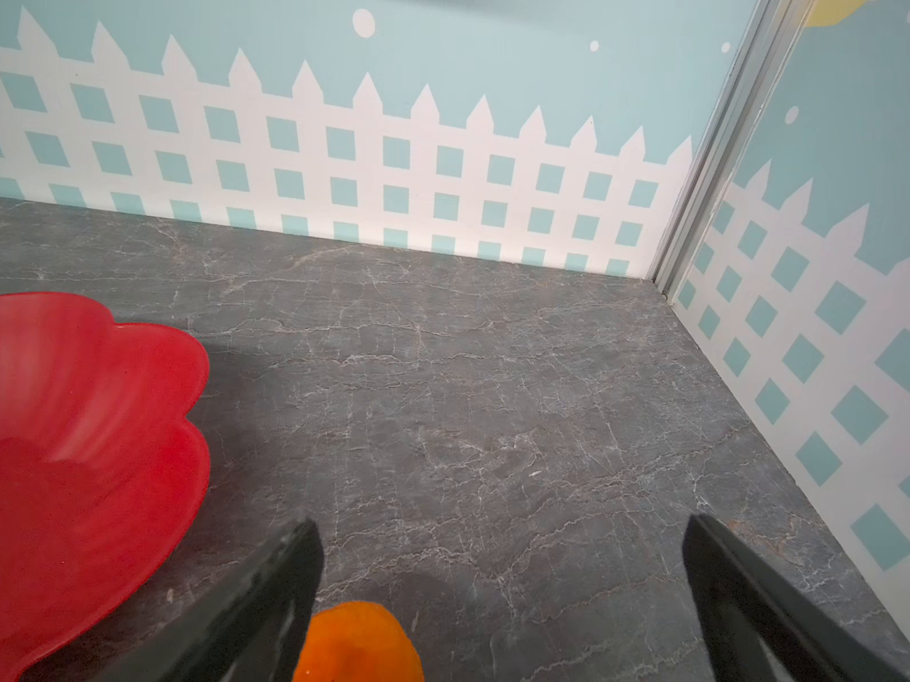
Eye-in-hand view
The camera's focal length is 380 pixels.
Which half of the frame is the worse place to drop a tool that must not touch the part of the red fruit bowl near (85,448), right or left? Left.
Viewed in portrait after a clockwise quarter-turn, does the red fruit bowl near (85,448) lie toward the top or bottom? Top.
